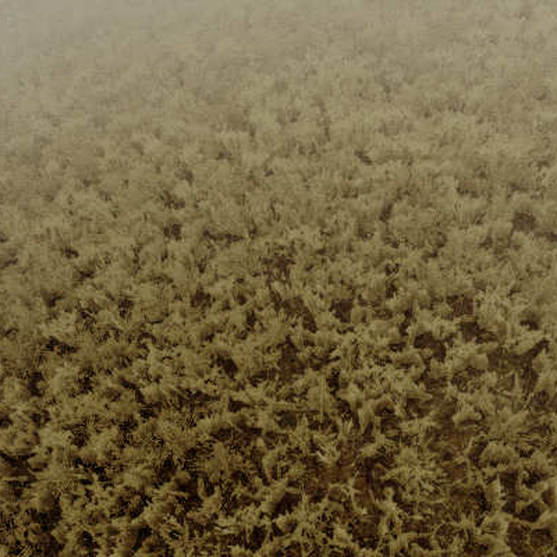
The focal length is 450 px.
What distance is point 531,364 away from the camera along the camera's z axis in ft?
16.7

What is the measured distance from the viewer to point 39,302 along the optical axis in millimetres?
6762

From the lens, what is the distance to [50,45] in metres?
14.9

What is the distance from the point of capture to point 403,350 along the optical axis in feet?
18.0

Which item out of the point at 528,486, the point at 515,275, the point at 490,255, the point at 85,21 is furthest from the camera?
the point at 85,21

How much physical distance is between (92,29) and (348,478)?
15380 mm

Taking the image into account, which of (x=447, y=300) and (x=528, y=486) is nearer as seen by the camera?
(x=528, y=486)

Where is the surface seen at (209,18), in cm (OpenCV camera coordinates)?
(-189, -683, 1282)

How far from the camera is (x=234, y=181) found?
7.76 m

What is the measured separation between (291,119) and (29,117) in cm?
719

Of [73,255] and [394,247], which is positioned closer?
[394,247]

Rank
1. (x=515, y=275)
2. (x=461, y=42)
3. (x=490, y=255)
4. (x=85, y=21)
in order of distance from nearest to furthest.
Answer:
1. (x=515, y=275)
2. (x=490, y=255)
3. (x=461, y=42)
4. (x=85, y=21)

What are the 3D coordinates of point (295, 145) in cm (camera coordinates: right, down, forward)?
(30, -241, 871)

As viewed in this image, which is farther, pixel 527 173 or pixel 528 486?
pixel 527 173

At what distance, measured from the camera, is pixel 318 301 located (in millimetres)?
5561

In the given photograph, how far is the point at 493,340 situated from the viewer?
17.6ft

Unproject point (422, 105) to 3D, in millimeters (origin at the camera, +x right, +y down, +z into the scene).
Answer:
(2543, -3018, 8598)

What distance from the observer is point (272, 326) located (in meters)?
5.39

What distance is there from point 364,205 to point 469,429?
11.6 ft

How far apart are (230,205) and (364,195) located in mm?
2061

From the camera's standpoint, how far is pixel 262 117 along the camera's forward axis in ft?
28.3

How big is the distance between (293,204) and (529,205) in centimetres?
335

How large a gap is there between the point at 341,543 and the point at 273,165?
602 cm
